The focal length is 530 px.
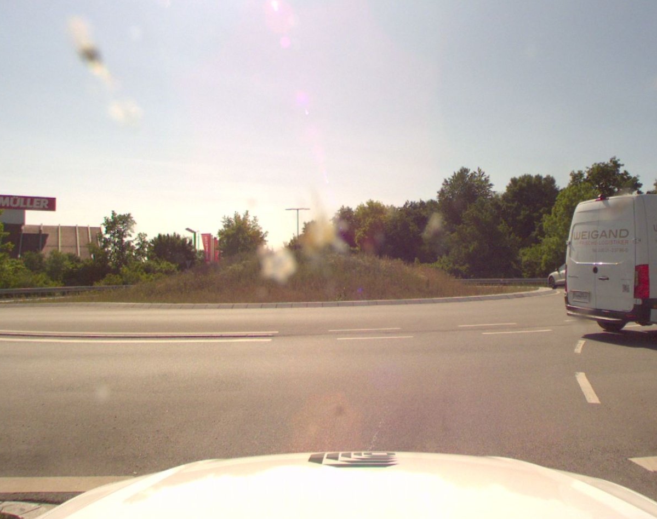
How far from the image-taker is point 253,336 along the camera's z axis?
1072 cm

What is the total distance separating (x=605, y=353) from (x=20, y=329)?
13.1m

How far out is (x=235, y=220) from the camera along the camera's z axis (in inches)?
3104

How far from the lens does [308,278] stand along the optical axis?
25.1 m

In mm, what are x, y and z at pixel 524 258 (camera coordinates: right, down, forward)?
(18466, -142, 49341)

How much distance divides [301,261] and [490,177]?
51631mm

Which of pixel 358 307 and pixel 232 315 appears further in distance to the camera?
pixel 358 307

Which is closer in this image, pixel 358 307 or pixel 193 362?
pixel 193 362

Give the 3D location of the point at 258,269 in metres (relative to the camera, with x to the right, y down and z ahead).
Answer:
(-3.64, 0.46, 28.39)

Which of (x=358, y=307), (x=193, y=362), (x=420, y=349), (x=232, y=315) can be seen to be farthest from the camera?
(x=358, y=307)

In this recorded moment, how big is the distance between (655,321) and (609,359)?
2127mm

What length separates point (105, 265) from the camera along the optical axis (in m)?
59.8

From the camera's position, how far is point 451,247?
58.9 meters

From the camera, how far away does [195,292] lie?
89.0 ft

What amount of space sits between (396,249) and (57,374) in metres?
63.1

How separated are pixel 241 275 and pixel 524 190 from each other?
163 feet

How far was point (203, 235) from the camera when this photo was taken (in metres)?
76.9

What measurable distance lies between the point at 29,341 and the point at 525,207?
6237 cm

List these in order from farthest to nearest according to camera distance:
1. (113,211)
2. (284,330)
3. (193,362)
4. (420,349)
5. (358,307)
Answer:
(113,211) → (358,307) → (284,330) → (420,349) → (193,362)

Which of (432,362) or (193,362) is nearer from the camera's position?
(432,362)

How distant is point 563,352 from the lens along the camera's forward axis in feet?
26.8

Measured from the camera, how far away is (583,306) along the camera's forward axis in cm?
960

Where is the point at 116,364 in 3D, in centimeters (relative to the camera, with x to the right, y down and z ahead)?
(-311, 154, 800)
